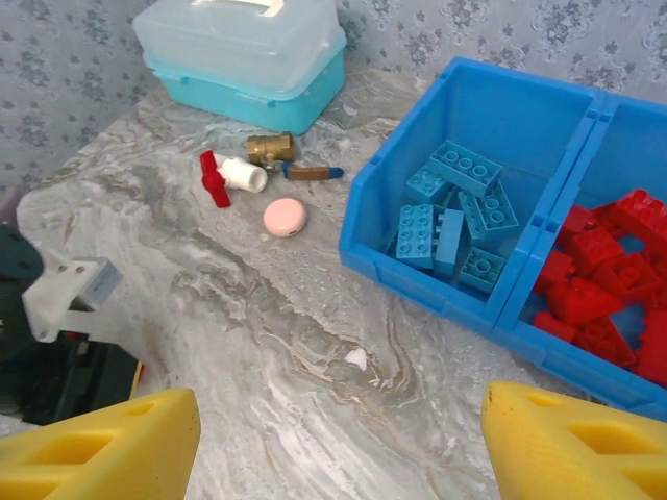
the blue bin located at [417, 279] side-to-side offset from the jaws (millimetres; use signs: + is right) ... 71
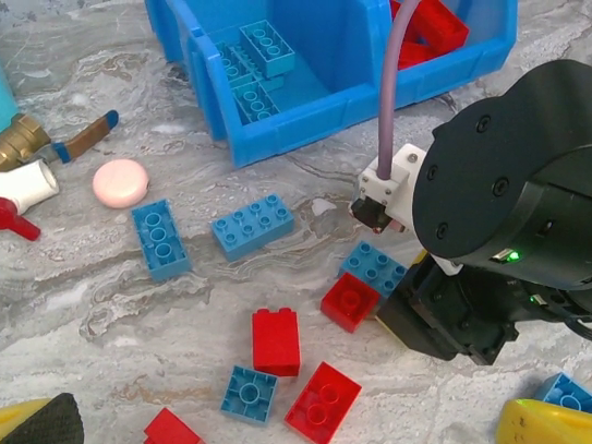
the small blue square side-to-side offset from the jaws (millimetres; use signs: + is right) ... -23
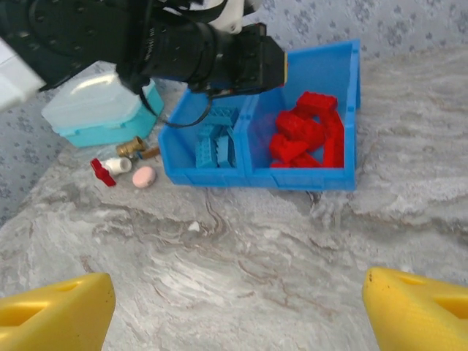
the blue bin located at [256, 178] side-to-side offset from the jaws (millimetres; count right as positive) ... 32
